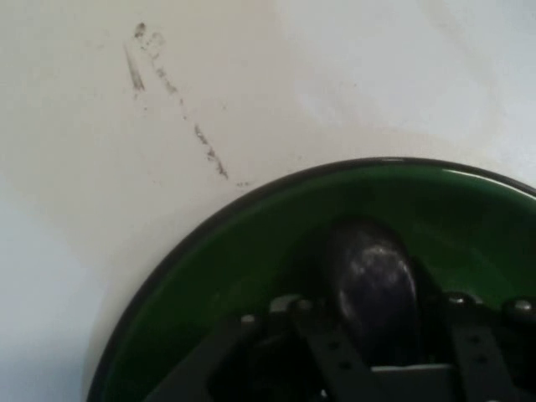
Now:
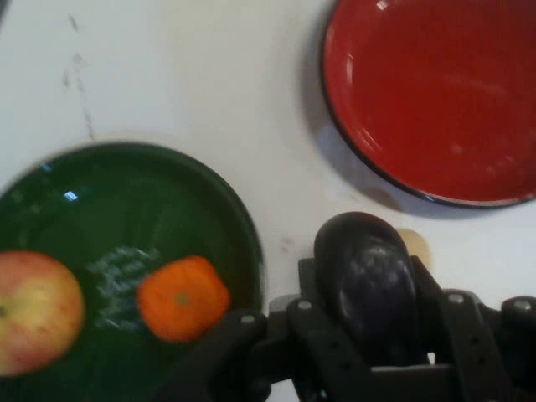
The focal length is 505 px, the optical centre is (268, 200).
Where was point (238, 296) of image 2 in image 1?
out of view
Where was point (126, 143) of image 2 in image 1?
[320, 172]
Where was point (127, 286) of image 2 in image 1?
out of view
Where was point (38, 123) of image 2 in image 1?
[121, 175]
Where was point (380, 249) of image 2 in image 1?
moved
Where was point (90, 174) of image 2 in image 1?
[260, 249]
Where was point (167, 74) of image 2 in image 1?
[319, 17]
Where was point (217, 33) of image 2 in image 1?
out of view
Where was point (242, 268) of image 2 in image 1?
out of view
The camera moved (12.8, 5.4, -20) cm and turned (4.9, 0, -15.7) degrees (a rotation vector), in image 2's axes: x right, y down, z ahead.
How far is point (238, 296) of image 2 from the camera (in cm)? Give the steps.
In image 1: out of view, so can't triangulate
Estimated depth ≈ 38.0 cm
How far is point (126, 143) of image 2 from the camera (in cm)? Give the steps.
In image 1: (320, 172)
Lens distortion: small
Without the rotation = (320, 172) rotated by (-4.9, 0, 15.7) degrees = (320, 230)
Shift in x = 320 − 126 = 194 px
Pixels from centre = 320 − 268 = 52 px
Depth = (focal length × move right − pixels from centre × move ahead) / shift = (505 × 12.8 − 52 × (-20)) / 194 = (6464 − (-1040)) / 194 = 7504 / 194 = 38.7 cm
